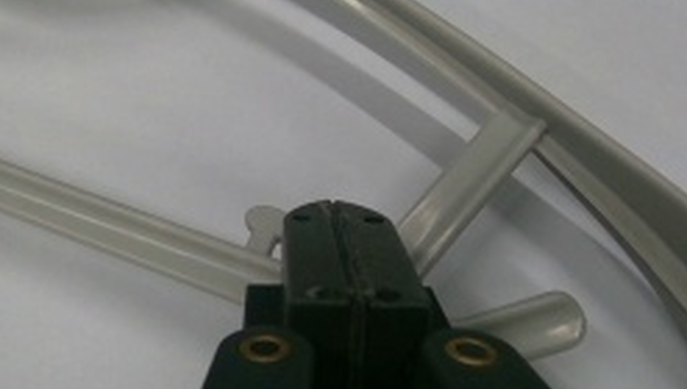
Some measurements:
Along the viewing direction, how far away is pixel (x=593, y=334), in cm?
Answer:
10.8 cm from the camera.
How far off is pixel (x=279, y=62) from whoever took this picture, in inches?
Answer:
Approximately 6.3 in.
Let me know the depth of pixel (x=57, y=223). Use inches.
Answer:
That's 5.1 in.
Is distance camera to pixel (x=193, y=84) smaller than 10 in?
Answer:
yes
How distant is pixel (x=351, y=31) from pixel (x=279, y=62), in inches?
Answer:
~0.9 in
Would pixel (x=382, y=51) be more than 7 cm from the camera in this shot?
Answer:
yes
